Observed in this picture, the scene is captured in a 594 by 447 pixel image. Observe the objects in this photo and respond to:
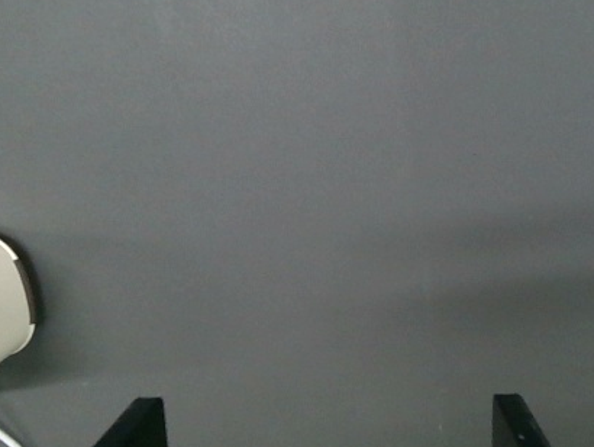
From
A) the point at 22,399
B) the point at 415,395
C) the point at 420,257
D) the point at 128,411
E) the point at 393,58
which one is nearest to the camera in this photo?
the point at 128,411

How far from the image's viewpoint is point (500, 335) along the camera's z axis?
1.858 ft

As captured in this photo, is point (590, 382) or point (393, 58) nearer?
point (393, 58)

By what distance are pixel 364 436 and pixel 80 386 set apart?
315mm

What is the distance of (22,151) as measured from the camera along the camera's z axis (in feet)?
1.925

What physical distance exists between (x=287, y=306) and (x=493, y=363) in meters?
0.225

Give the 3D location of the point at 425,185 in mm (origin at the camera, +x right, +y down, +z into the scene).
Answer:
(126, -38, 540)

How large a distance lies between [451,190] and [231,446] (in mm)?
372

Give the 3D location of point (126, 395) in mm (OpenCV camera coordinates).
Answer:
(-183, 187, 639)

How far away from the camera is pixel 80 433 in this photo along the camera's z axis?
65.8cm

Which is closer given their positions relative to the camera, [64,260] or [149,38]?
[149,38]

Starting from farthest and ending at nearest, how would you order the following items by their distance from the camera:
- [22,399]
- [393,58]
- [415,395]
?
1. [22,399]
2. [415,395]
3. [393,58]

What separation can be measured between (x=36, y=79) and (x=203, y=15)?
0.571 ft

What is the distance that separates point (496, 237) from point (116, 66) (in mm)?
403

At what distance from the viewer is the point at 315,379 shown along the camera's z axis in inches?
23.84

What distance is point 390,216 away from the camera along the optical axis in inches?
21.74

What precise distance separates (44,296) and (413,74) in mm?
443

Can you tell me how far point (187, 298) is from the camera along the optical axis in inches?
23.69

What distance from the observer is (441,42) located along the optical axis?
0.507m

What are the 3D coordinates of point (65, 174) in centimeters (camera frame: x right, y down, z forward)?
(-22.7, -4.8, 58.7)

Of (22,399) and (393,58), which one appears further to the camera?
(22,399)

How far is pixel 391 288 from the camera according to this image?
0.570 metres

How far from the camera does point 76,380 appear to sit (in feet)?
2.107
